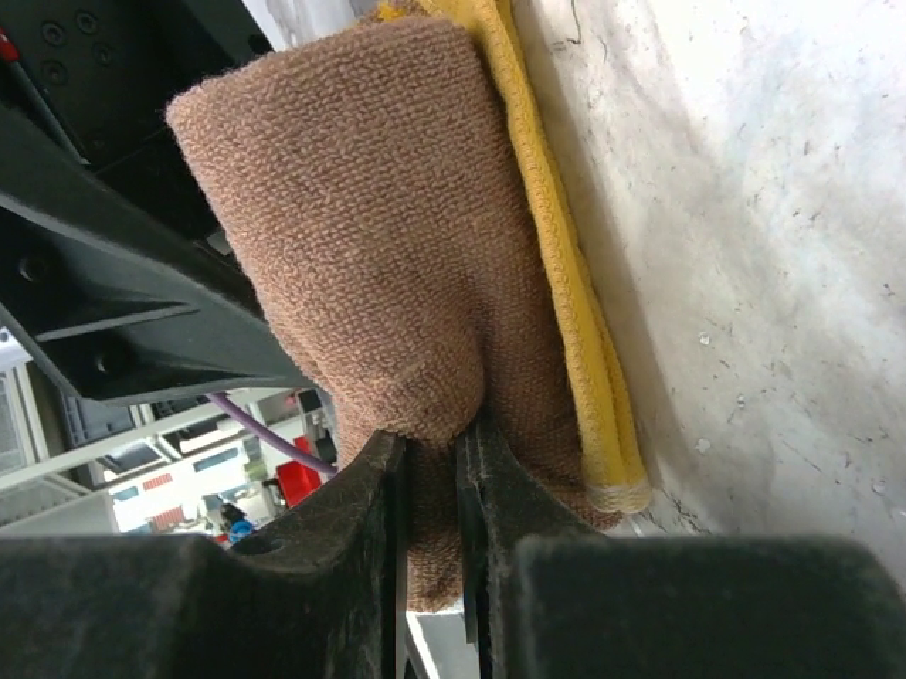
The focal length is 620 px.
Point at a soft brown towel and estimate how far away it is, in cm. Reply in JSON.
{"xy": [346, 145], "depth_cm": 11.1}
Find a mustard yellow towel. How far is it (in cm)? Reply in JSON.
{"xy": [613, 468], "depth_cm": 12.9}
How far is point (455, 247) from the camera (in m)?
0.121
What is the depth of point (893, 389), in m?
0.079
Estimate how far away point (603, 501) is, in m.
0.132
